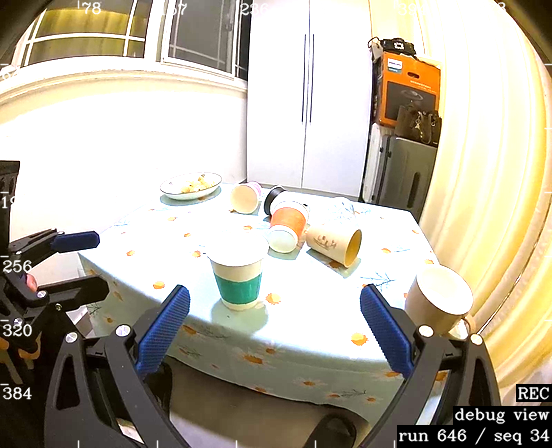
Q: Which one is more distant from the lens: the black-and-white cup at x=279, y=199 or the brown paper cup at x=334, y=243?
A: Farther: the black-and-white cup
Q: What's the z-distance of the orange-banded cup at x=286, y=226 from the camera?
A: Approximately 36.9 cm.
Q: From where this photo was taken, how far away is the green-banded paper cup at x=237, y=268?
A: Looks like 22.2 cm.
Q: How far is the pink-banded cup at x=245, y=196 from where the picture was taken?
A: The depth is 51.0 cm.
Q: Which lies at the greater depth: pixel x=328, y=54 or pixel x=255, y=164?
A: Pixel x=255, y=164 lies farther out.
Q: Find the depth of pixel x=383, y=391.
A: Around 22.8 cm.
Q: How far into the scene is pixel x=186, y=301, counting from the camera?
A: Pixel x=186, y=301 sits about 9.8 cm away.
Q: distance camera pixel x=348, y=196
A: About 170.6 cm from the camera.
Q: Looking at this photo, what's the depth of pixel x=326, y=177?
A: It's 168.6 cm away.
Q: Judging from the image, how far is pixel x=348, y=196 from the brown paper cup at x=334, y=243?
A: Roughly 149.9 cm.
